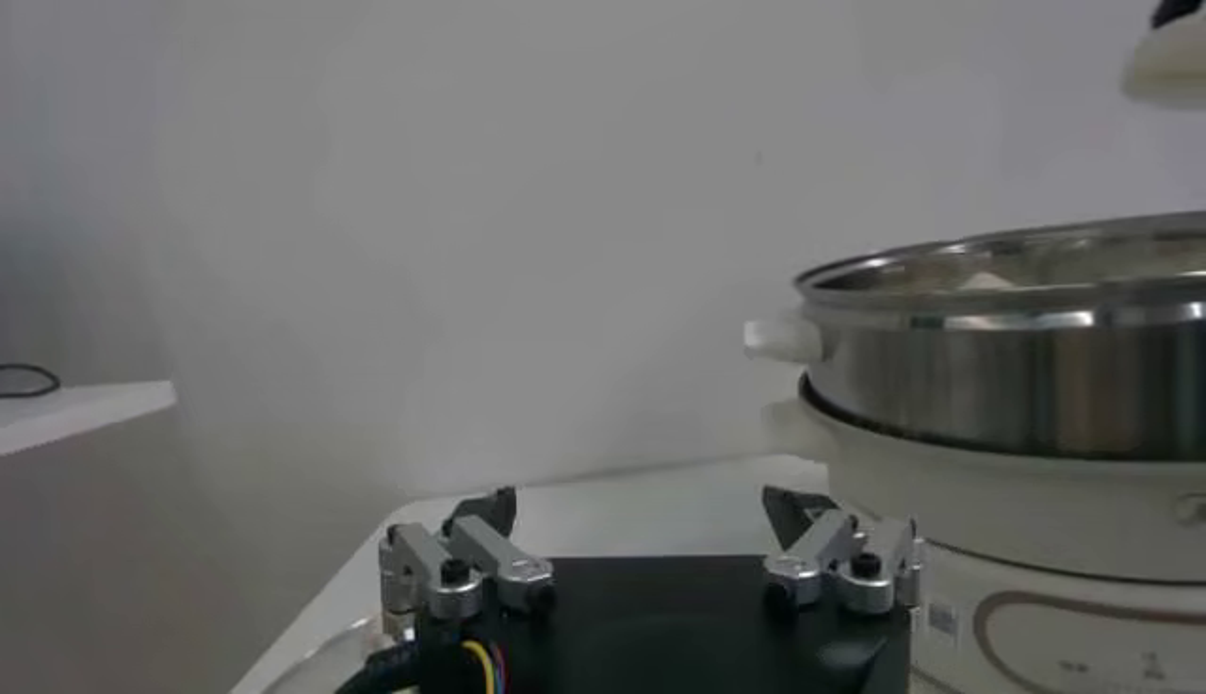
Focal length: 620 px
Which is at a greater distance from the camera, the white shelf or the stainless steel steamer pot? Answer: the white shelf
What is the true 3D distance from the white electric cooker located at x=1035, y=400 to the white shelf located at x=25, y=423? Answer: 0.565 metres
